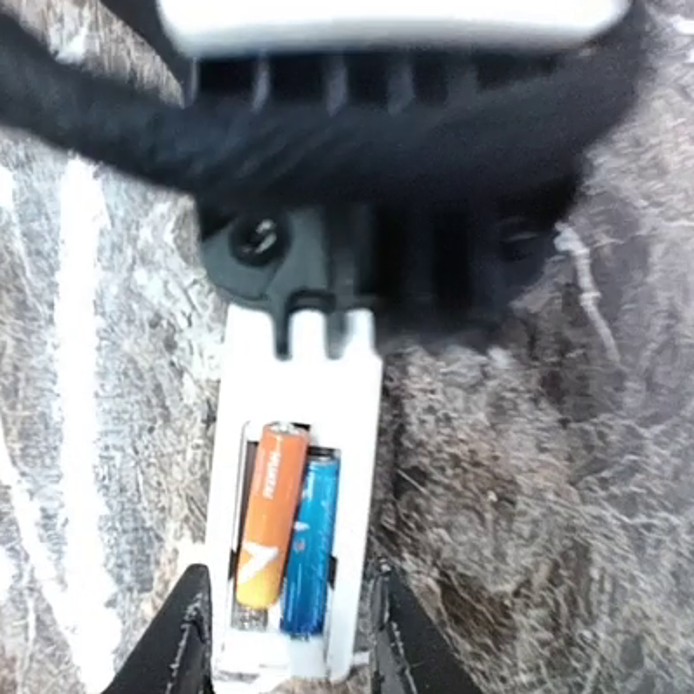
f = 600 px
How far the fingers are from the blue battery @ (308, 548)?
roughly 30 millimetres

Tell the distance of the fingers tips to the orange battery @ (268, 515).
roughly 27 millimetres

